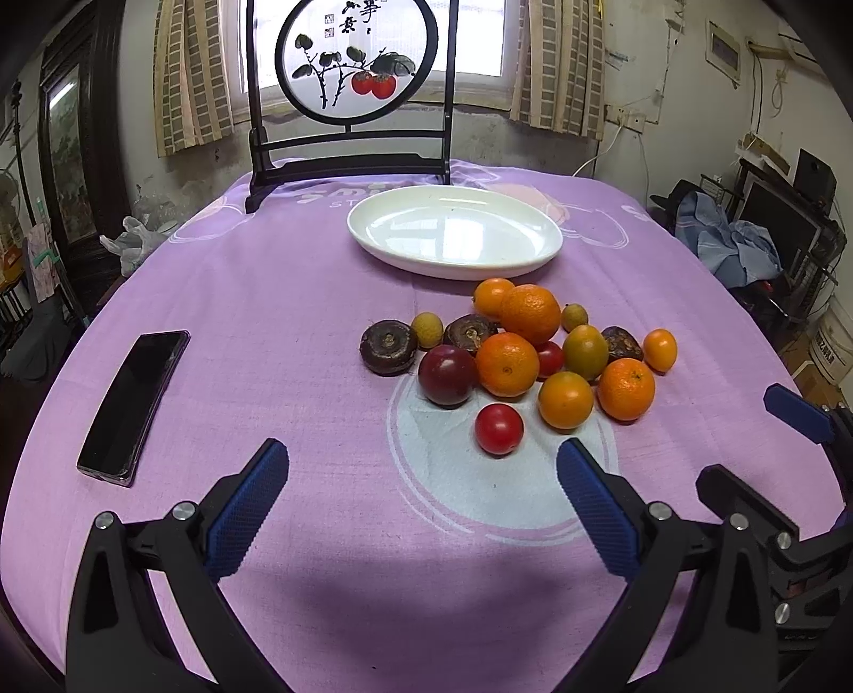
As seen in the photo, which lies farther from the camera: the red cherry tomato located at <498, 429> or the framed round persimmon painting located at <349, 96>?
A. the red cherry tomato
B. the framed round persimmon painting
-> B. the framed round persimmon painting
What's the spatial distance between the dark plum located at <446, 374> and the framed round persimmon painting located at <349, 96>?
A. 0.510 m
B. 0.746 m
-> A. 0.510 m
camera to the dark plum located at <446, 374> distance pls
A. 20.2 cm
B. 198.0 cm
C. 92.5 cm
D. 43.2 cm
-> A. 20.2 cm
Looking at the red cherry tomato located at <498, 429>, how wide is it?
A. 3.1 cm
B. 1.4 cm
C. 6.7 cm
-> A. 3.1 cm
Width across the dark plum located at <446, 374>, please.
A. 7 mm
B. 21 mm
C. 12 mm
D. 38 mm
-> D. 38 mm
